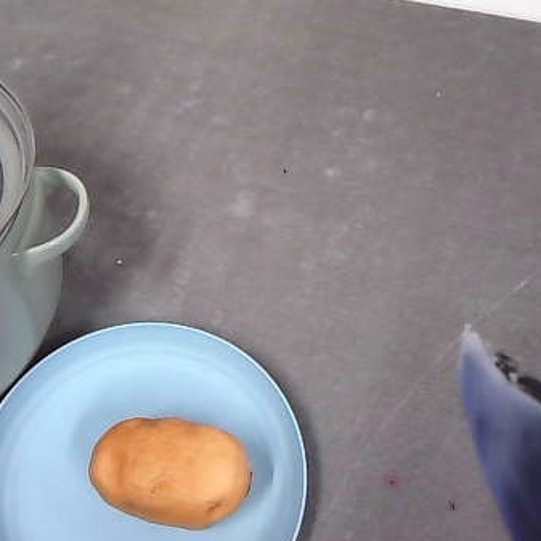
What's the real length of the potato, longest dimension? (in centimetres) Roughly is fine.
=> 9
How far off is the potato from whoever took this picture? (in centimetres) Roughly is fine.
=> 40
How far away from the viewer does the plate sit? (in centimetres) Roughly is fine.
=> 46
